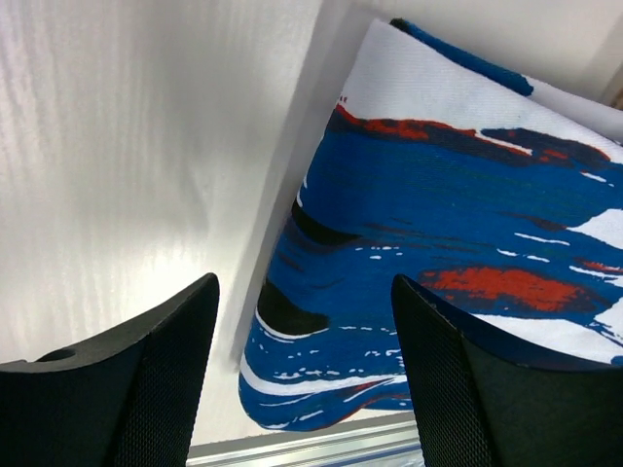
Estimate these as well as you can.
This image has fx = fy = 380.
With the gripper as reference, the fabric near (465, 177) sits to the right.
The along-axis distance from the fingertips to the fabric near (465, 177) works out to 4 centimeters.
